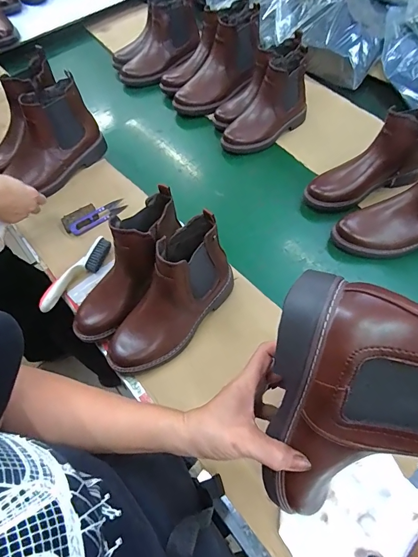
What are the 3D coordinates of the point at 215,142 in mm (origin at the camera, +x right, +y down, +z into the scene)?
(17, -334, 874)

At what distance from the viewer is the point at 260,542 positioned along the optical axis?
1.409ft

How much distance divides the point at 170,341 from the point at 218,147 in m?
0.530

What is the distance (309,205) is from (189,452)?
1.805ft

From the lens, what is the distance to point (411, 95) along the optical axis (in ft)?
2.847

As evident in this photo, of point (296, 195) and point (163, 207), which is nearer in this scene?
point (163, 207)

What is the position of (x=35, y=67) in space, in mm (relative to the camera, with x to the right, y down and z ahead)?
(-378, -459, 775)

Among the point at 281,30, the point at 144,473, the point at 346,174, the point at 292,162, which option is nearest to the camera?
the point at 144,473

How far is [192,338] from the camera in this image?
0.568 m

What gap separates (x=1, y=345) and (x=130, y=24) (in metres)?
1.367

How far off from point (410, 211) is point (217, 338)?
0.401 meters

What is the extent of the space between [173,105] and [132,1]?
0.695 meters

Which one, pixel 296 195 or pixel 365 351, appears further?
pixel 296 195

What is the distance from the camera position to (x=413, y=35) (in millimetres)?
899

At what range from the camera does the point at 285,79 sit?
0.781 meters

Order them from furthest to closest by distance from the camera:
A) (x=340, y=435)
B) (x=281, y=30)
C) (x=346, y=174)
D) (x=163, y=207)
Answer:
(x=281, y=30)
(x=346, y=174)
(x=163, y=207)
(x=340, y=435)

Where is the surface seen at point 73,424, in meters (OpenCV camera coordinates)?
(-0.129, 0.139, 0.338)

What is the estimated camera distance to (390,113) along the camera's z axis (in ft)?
2.087

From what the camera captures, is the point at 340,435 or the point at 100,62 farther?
the point at 100,62

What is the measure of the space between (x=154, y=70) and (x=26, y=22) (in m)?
0.594

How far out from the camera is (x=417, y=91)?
0.861 metres

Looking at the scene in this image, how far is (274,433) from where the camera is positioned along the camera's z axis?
31.4 cm

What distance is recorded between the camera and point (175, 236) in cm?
51.3
